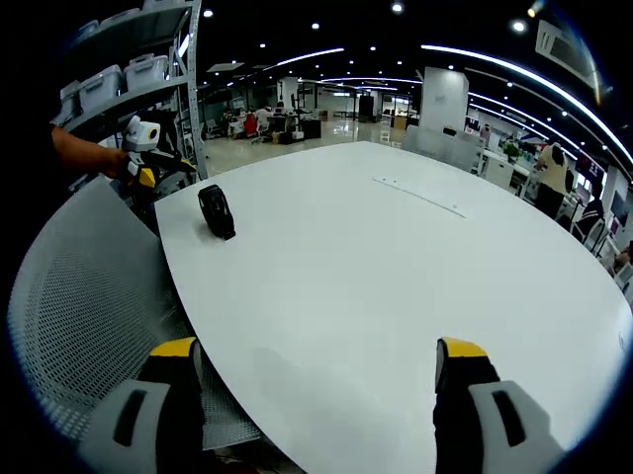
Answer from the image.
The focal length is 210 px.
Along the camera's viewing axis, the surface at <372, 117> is 521.3 centimeters out.
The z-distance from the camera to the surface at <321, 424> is 13.8 centimeters.
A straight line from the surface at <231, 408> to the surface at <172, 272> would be 24.3 centimeters long.
